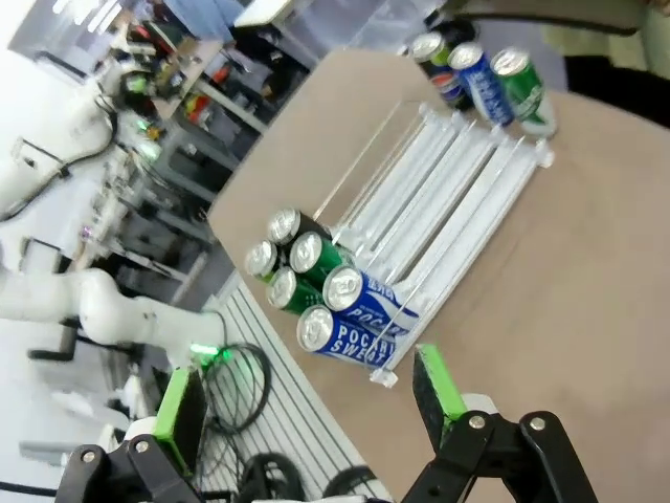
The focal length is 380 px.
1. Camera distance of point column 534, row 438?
Its depth is about 84 mm.
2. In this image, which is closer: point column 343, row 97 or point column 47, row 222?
Point column 343, row 97 is closest.
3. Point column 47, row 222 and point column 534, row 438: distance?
Roughly 3233 mm in a straight line.
